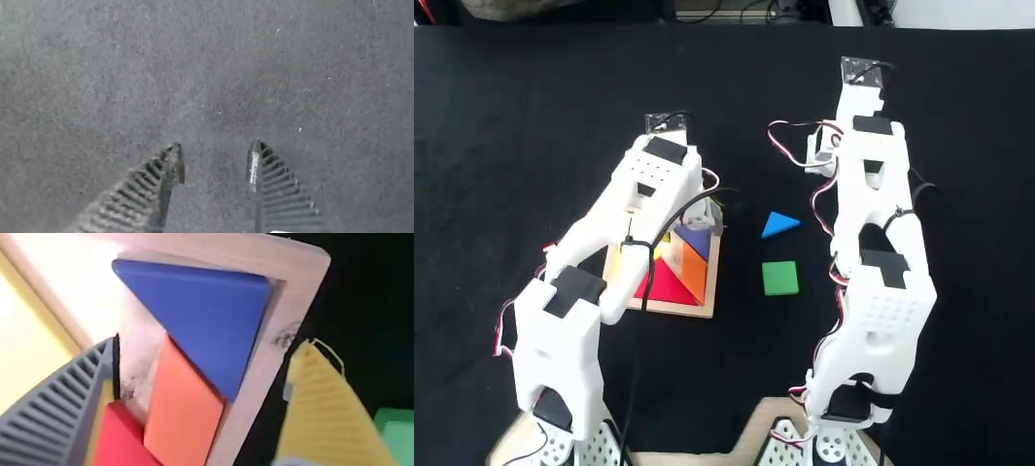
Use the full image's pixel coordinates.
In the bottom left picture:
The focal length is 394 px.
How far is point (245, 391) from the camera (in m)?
0.156
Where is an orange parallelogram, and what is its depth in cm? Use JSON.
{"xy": [180, 412], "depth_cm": 16.0}
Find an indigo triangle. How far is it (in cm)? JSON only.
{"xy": [199, 302], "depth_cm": 13.8}
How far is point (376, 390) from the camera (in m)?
0.159
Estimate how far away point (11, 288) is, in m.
0.138
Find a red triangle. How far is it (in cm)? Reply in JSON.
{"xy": [120, 457], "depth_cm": 17.0}
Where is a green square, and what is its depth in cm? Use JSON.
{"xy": [405, 435], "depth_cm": 16.0}
